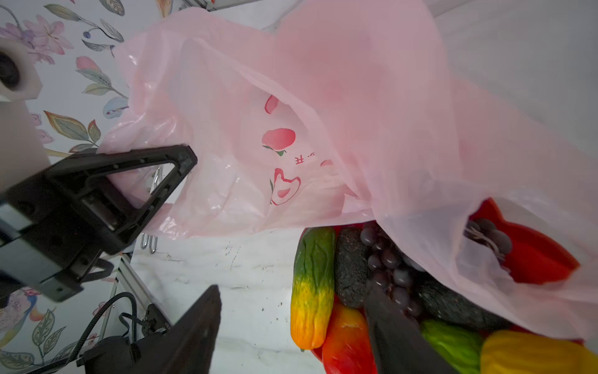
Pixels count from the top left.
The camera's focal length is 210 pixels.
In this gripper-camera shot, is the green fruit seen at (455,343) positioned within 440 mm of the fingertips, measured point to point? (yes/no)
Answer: yes
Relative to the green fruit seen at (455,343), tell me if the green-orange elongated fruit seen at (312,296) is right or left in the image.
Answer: left
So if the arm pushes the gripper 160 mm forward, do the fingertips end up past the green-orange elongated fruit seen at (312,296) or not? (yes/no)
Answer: yes
